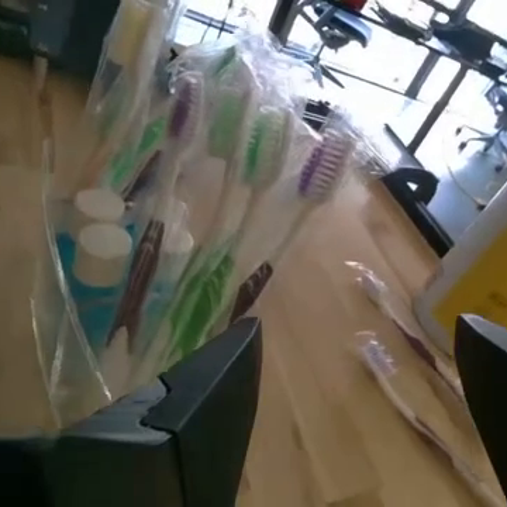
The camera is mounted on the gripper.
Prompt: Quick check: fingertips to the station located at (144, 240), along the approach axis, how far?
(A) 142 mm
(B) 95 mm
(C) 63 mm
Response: (B)

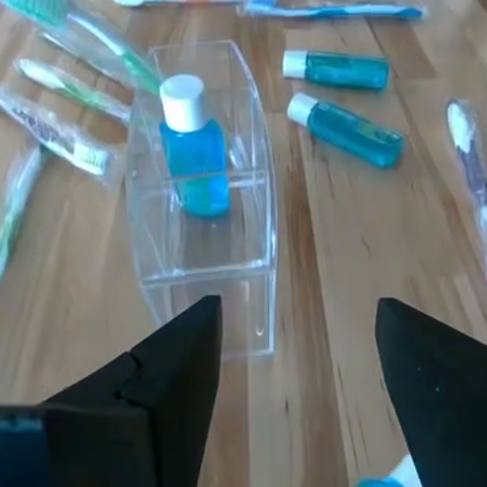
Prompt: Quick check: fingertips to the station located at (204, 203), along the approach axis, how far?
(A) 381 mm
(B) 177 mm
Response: (B)

